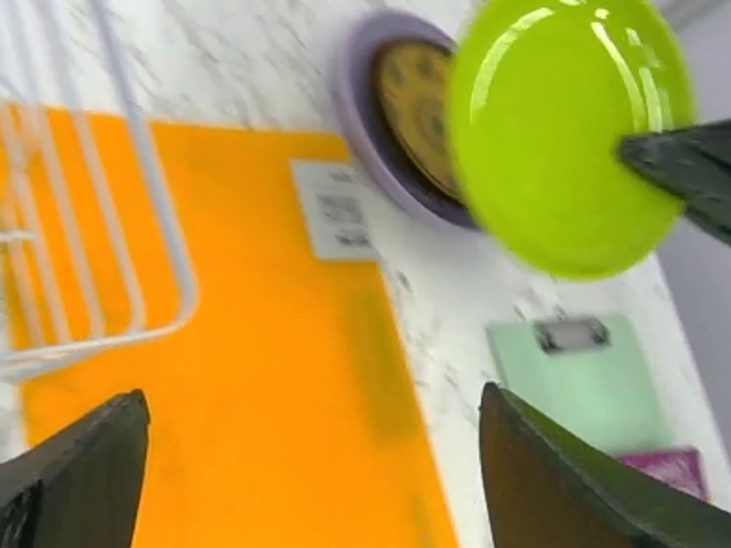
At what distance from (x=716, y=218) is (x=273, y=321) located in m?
0.244

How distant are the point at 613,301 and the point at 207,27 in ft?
1.481

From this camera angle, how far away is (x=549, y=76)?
14.91 inches

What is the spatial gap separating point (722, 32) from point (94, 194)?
0.740 meters

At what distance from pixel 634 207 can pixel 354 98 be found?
0.223 meters

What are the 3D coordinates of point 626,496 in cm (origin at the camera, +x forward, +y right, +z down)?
(9.0, 3.2, 2.7)

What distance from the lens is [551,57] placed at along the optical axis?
1.241 feet

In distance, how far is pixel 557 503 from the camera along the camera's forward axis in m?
0.099

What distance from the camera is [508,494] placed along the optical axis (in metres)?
0.125

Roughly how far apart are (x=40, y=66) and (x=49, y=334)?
0.158 metres

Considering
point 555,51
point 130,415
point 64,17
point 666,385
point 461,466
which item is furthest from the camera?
point 666,385

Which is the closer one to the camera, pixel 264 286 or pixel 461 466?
pixel 264 286

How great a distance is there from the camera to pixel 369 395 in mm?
458

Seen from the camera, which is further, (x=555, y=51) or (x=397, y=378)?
(x=397, y=378)

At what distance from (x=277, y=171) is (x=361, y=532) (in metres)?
0.228

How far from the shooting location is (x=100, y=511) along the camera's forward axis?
113mm

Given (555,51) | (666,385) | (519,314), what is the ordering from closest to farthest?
(555,51) < (519,314) < (666,385)

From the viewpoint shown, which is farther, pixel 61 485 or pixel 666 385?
pixel 666 385

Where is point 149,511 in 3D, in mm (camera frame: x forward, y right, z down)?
(345, -105, 115)

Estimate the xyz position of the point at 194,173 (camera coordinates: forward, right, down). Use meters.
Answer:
(0.439, -0.103, -0.060)

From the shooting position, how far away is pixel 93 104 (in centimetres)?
41.6

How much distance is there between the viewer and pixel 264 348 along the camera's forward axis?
42.2cm

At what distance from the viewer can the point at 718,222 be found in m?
0.388
